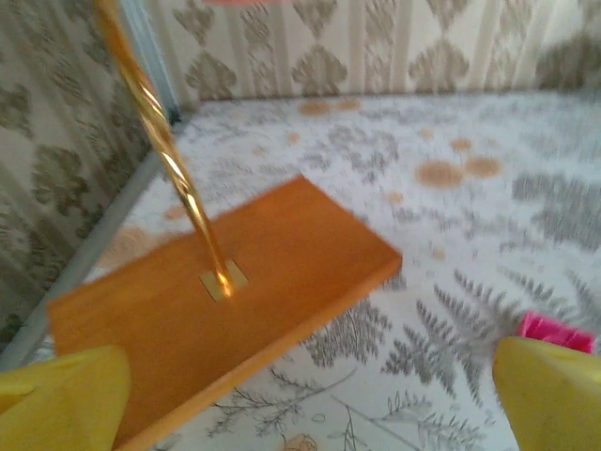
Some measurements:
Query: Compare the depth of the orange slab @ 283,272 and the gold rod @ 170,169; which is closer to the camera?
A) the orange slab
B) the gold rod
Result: B)
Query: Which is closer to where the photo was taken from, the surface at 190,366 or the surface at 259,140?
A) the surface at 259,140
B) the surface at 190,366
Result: B)
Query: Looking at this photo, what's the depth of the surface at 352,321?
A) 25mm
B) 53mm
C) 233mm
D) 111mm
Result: C)
